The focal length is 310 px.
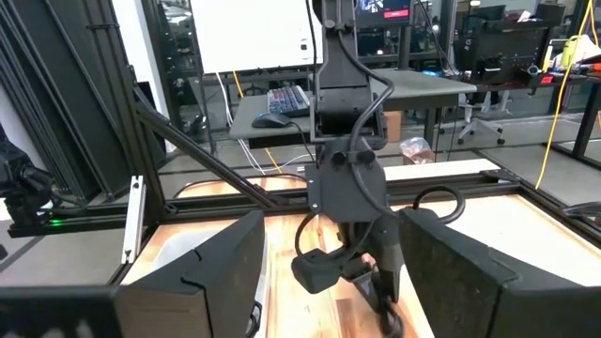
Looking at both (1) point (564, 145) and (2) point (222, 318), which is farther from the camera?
(1) point (564, 145)

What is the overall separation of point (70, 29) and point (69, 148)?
83.6cm

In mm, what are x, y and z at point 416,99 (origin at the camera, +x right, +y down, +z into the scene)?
(340, -215, 932)

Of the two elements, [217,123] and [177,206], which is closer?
[177,206]

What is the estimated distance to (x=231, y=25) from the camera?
2.774 meters

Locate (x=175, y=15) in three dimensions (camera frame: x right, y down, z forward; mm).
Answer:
(-1299, -1518, 2970)

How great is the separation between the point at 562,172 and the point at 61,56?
391.6 cm

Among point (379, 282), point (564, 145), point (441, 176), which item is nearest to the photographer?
point (379, 282)

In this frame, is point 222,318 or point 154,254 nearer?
point 222,318

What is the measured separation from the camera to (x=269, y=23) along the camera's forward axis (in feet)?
9.194

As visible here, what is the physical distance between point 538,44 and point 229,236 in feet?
8.657

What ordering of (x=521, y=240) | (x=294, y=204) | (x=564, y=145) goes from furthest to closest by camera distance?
(x=564, y=145), (x=294, y=204), (x=521, y=240)

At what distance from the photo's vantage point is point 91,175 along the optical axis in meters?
2.358

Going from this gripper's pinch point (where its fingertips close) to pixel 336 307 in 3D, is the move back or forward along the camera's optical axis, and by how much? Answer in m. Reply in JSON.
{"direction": "forward", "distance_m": 0.277}

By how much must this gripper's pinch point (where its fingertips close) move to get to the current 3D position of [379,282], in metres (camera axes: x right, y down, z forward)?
(0.079, 0.120, 0.259)

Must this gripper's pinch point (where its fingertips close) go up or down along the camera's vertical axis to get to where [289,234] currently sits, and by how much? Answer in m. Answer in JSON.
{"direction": "down", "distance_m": 0.097}

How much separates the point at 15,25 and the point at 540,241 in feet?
8.869

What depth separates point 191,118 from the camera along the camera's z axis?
349.6 centimetres

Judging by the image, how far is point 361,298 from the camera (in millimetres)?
398

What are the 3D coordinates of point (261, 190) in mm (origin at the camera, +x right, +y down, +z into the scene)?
(-88, 42, 594)

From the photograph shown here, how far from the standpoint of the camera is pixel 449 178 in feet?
2.168

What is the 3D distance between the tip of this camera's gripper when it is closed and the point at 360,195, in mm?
165

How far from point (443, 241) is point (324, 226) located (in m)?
0.481

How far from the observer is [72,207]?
64.0 centimetres

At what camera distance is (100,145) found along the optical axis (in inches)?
90.53

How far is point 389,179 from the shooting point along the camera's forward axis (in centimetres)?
68.6

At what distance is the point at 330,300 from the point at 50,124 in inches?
99.00
